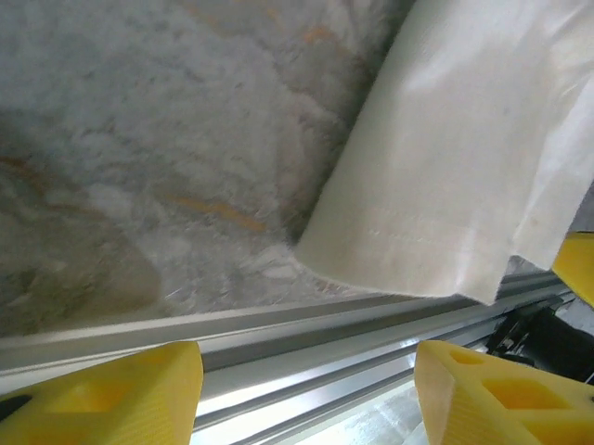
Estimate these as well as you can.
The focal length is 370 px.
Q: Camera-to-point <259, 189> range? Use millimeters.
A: 85
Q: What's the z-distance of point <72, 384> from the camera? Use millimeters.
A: 69
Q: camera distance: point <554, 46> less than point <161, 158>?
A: no
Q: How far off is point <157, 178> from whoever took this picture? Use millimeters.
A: 69
